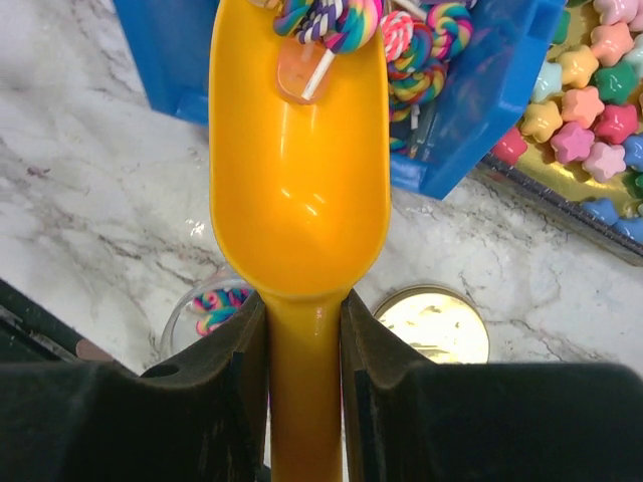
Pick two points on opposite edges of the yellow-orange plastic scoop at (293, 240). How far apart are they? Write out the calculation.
Actual size ~ 5.2 cm
Endpoints: (219, 242), (383, 238)
Size in the image = sqrt((383 - 219)**2 + (242 - 238)**2) = 164 px
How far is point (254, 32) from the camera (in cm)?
13.5
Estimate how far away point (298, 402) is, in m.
0.118
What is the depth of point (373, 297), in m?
0.266
